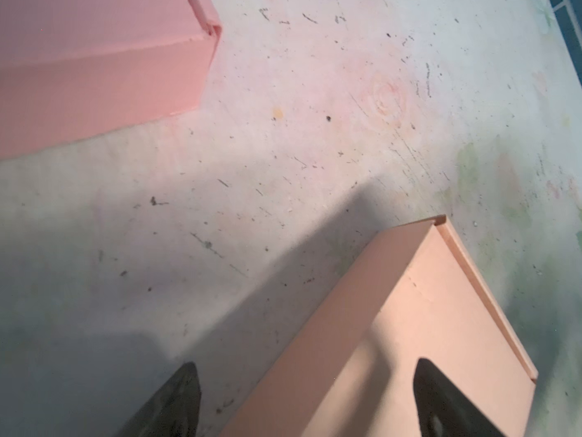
Is the target, the box lid @ (x=412, y=340), left or right of where the fingers are?
Answer:
right
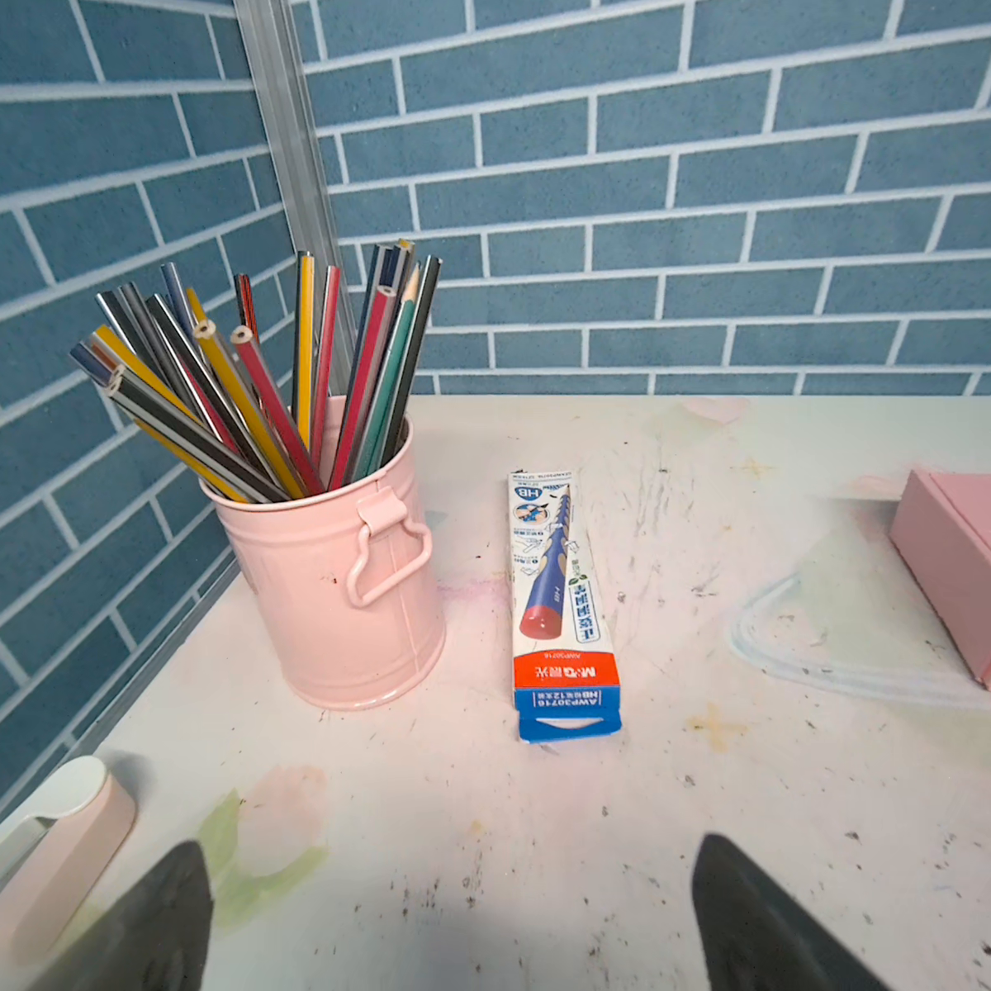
Is the target, the blue pencil pack @ (x=563, y=619), left or right of where the fingers are?
Answer:
right
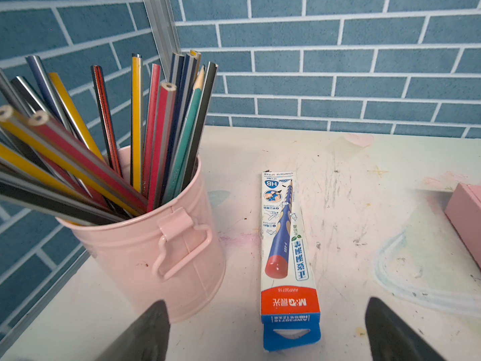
Is the target, the pencil carton @ (x=285, y=248), left or right of where the fingers are?
Answer:
right
